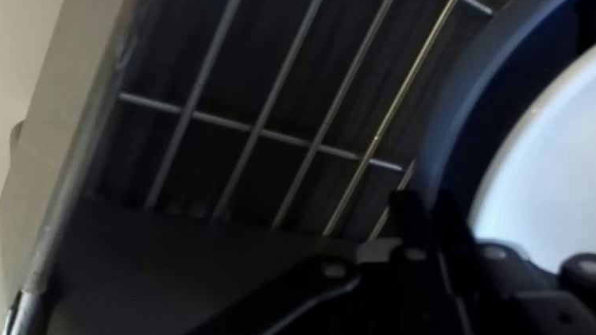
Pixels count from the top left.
Input: Quick one: depth of the spot at pixel column 52, row 140?
Output: 14.7 cm
Input: Out of the spot at pixel column 457, row 21 and the spot at pixel column 568, row 318, which one is the farther away?
Output: the spot at pixel column 457, row 21
Input: How far from the camera would you say the spot at pixel column 171, row 173 is?
Output: 24.3 cm
Input: Could you work out the distance between the spot at pixel column 568, row 318 and the spot at pixel column 183, row 26?
Output: 16.7 cm
Input: If you stretched a string from the spot at pixel column 52, row 140 straight to the spot at pixel column 457, row 21, how long would it be?
Output: 19.1 cm
Input: From where this photo was taken, how far away is the spot at pixel column 186, row 14?
Output: 21.4 cm
Input: what depth is the spot at pixel column 1, row 5 at
Output: 22.2 cm
Input: Estimate the camera's range to the spot at pixel column 183, row 26.
Output: 21.6 cm
